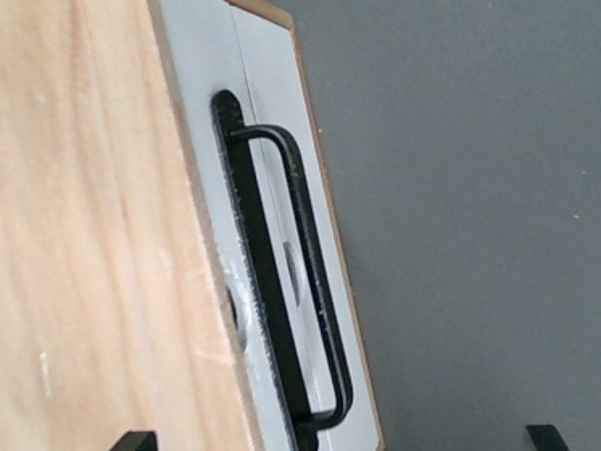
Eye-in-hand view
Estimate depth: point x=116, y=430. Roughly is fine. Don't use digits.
thirty-one centimetres
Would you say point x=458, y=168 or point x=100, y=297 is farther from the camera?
point x=458, y=168
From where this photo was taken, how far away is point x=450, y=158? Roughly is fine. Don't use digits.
forty-five centimetres
